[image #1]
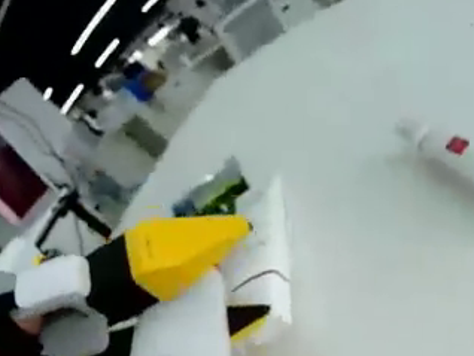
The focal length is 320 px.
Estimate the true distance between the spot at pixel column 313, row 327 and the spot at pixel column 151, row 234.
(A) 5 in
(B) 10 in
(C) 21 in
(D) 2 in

A

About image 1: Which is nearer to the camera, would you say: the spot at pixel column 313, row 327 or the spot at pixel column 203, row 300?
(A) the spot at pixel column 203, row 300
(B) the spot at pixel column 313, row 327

A

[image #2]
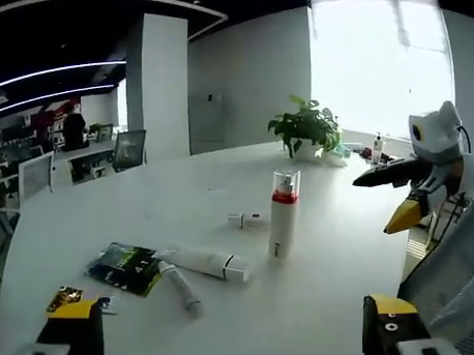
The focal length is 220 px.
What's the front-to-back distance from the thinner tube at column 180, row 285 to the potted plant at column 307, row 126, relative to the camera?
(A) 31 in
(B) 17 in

A

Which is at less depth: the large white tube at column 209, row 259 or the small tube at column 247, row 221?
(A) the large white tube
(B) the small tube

A

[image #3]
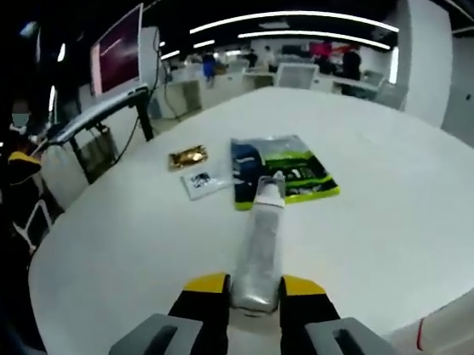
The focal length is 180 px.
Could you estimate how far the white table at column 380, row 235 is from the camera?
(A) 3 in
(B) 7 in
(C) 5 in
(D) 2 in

C

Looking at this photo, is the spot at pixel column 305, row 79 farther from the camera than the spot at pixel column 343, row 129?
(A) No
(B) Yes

B

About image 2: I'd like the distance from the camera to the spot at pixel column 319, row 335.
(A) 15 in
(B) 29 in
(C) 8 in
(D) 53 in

C

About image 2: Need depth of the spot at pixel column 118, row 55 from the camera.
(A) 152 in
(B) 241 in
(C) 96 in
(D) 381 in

A

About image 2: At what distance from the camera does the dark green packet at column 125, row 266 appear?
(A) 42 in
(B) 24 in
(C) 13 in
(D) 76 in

C

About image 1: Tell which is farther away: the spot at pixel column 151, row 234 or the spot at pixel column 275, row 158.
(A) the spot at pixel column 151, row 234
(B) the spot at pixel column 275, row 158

B

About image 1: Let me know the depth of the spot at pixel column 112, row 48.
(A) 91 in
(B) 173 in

B

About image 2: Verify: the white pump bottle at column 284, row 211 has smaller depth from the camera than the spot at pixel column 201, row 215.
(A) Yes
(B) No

A

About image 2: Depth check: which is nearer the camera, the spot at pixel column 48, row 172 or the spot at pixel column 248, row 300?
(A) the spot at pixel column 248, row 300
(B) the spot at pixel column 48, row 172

A

